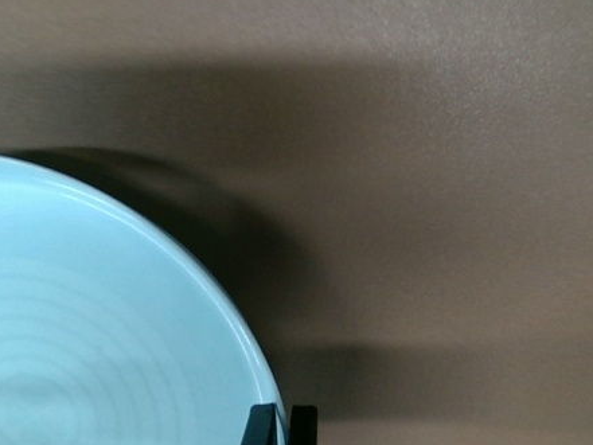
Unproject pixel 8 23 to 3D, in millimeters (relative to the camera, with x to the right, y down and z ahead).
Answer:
(-81, -56, 151)

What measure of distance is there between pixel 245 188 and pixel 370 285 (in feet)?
0.16

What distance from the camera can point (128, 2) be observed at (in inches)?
5.80

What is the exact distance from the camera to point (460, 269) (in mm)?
159

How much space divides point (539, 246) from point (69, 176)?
146 mm

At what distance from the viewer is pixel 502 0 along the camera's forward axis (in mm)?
140

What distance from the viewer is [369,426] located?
17.6cm

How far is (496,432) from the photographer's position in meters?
0.17

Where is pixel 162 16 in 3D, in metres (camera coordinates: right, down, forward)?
(-0.037, -0.057, 0.148)

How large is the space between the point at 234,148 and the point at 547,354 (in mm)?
120

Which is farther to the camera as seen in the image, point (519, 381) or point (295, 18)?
point (519, 381)

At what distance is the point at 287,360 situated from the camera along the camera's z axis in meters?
0.17

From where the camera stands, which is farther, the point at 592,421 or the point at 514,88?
the point at 592,421

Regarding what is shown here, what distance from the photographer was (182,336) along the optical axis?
0.539 ft

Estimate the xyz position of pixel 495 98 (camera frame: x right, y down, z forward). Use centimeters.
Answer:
(5.6, -3.5, 14.6)

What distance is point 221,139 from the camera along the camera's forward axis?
0.511ft

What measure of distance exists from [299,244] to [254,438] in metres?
0.06

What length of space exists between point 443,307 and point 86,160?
119 millimetres

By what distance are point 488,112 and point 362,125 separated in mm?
36

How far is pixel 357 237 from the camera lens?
160 millimetres
